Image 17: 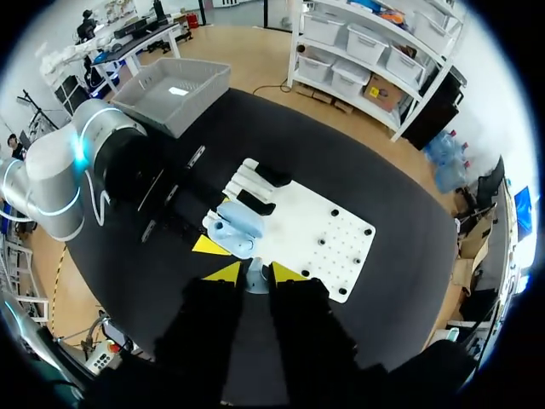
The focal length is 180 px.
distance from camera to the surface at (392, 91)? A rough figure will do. The depth at the surface at (392, 91) is 1.02 m.
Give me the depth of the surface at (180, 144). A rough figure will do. Measured from the camera, the surface at (180, 144) is 0.38 m away.
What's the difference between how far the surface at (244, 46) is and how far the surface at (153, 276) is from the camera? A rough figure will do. The surface at (244, 46) sits deeper in the scene than the surface at (153, 276), by 1.62 m.
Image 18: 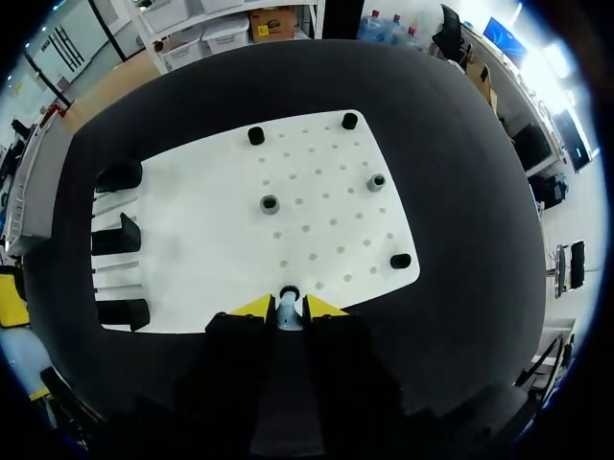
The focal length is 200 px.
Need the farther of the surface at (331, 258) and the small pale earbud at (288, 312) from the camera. Given the surface at (331, 258) and the small pale earbud at (288, 312), the farther one from the lens is the surface at (331, 258).
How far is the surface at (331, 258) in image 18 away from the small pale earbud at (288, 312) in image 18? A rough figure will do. distance from the surface at (331, 258) in image 18 to the small pale earbud at (288, 312) in image 18 is roughly 0.05 m
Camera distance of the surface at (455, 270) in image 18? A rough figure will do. Relative to the camera, the surface at (455, 270) in image 18 sits at a depth of 0.14 m.
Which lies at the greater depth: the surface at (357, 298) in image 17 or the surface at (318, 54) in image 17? From the camera's viewpoint, the farther of the surface at (357, 298) in image 17 and the surface at (318, 54) in image 17 is the surface at (318, 54) in image 17.
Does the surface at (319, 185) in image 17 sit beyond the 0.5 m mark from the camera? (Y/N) N.
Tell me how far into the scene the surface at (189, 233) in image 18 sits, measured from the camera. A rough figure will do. By my estimate, the surface at (189, 233) in image 18 is 0.14 m from the camera.
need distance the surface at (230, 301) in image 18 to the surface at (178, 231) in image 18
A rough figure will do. The direct distance between the surface at (230, 301) in image 18 and the surface at (178, 231) in image 18 works out to 0.07 m.
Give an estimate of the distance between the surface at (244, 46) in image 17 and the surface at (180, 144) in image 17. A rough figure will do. From the surface at (244, 46) in image 17 to the surface at (180, 144) in image 17 it is 2.56 m.
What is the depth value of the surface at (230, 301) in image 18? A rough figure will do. The surface at (230, 301) in image 18 has a depth from the camera of 0.13 m.
